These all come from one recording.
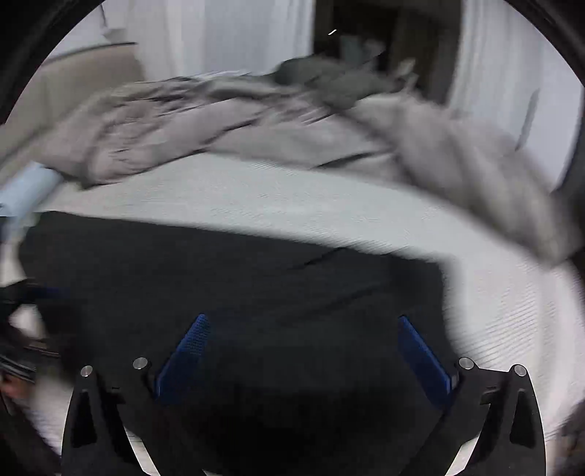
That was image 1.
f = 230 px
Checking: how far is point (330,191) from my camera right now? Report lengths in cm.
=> 43.6 cm.
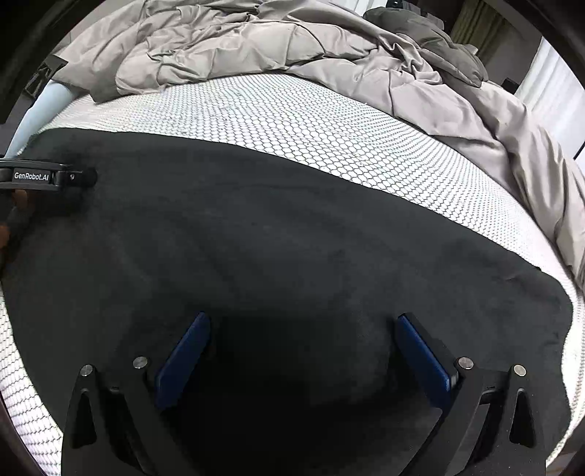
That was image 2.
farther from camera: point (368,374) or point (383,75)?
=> Point (383,75).
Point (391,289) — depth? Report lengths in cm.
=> 13.2 cm.
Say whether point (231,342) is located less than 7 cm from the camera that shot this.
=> Nope.
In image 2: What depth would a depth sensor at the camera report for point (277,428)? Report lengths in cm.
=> 8.0 cm.
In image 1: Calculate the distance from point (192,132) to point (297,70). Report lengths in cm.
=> 40.9 cm.
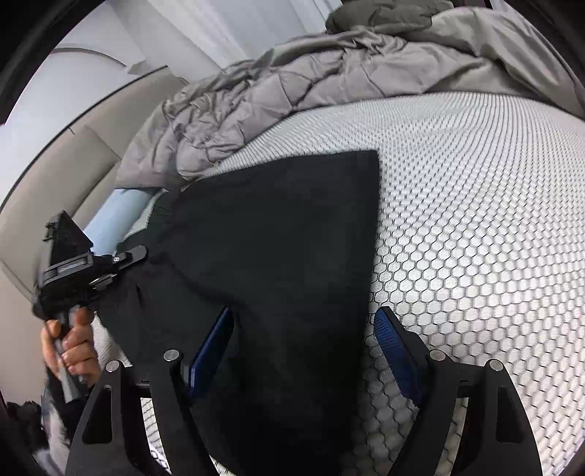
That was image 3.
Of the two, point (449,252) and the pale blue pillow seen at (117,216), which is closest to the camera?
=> Point (449,252).
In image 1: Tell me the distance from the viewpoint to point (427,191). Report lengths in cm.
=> 44.8 cm.
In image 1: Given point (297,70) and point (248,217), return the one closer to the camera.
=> Point (248,217).
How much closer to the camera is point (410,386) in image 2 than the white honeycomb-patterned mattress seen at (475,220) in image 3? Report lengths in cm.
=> 5.7 cm.
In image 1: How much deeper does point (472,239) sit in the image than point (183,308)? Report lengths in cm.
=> 12.0 cm.
